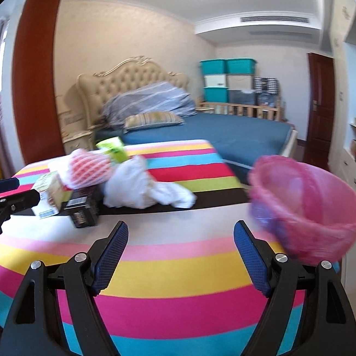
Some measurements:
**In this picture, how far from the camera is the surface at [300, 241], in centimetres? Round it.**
15 centimetres

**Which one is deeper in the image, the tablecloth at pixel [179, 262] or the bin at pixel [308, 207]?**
the bin

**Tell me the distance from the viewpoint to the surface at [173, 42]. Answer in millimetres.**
2464 millimetres

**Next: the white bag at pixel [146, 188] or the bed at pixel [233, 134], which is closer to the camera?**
the white bag

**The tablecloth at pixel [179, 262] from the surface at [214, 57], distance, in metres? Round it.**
4.70 metres

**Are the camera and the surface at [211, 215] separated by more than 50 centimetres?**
no

